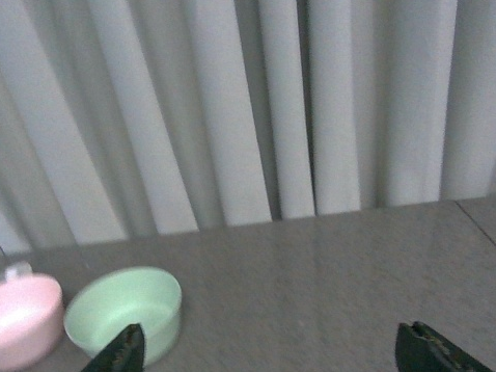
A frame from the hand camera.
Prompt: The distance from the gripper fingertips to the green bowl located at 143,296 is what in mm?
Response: 386 millimeters.

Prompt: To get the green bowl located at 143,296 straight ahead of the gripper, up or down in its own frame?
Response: Down.

